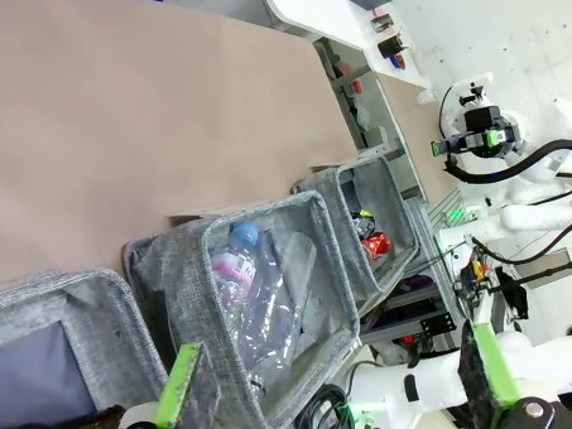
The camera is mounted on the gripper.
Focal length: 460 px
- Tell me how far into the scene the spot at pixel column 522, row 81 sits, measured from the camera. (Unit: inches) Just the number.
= 113.7
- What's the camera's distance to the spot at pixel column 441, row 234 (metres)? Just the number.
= 1.893
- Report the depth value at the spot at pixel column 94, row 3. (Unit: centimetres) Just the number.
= 52.5
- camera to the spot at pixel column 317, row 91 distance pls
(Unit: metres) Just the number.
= 0.996
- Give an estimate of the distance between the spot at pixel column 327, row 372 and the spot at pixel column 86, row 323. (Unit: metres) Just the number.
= 0.302
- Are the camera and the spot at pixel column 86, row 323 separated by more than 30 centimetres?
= Yes
